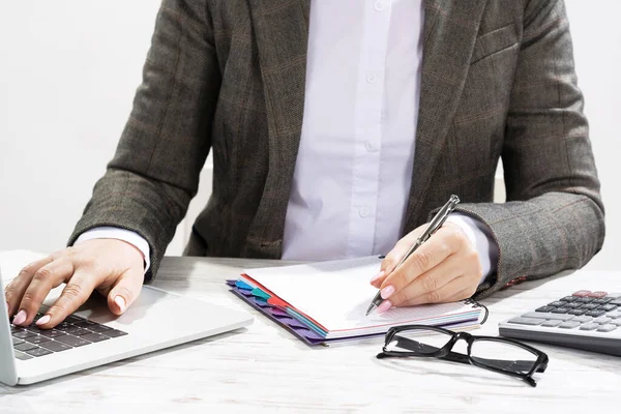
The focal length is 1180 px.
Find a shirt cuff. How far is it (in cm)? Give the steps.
Pixel: (118, 236)
Edge pixels: (82, 233), (148, 248)
Apparent span = √((148 − 82)² + (248 − 233)²) = 68 px
True span ≈ 6.7 cm
Depth = focal length × true span / apparent span = 1180 × 6.7 / 68 = 116.3 cm
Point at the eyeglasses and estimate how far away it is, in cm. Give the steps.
Pixel: (476, 350)
Edge pixels: (387, 337), (546, 364)
Apparent span = √((546 − 387)² + (364 − 337)²) = 161 px
True span ≈ 13.1 cm
Depth = focal length × true span / apparent span = 1180 × 13.1 / 161 = 96.0 cm
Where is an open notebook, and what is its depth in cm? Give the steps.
Pixel: (338, 300)
Edge pixels: (229, 284), (477, 319)
Apparent span = √((477 − 229)² + (319 − 284)²) = 250 px
True span ≈ 22.4 cm
Depth = focal length × true span / apparent span = 1180 × 22.4 / 250 = 105.7 cm
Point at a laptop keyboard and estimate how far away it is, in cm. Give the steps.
Pixel: (59, 336)
Edge pixels: (13, 343), (125, 332)
Apparent span = √((125 − 13)² + (343 − 332)²) = 113 px
True span ≈ 9.0 cm
Depth = focal length × true span / apparent span = 1180 × 9.0 / 113 = 94.0 cm
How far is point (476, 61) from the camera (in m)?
1.34
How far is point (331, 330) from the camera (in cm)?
97.0
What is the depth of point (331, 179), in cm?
136.4
